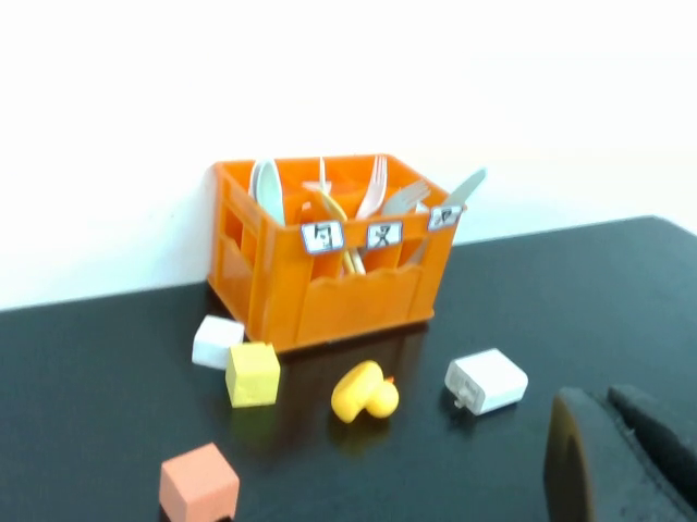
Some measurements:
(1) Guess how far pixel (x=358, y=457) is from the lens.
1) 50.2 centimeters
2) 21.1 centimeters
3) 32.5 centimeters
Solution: 1) 50.2 centimeters
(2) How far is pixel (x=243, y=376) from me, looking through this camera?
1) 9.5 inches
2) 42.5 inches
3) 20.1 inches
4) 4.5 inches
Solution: 3) 20.1 inches
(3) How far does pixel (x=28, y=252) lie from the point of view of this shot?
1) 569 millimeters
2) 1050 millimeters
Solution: 1) 569 millimeters
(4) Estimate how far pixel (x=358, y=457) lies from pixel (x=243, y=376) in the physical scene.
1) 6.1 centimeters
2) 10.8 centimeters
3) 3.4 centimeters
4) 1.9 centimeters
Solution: 2) 10.8 centimeters
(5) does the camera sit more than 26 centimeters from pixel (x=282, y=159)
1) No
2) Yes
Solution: 2) Yes
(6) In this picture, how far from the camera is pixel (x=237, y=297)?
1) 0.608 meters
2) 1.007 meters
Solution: 1) 0.608 meters
